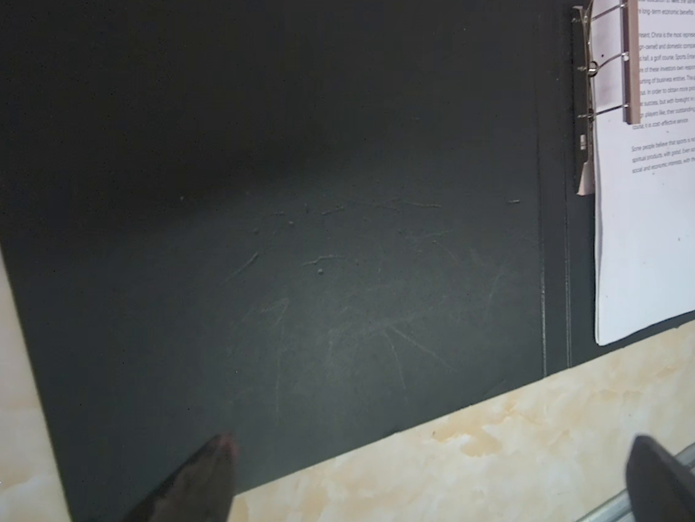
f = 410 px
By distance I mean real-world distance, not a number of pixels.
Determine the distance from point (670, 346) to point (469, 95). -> 23.4 cm
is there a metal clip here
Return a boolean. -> true
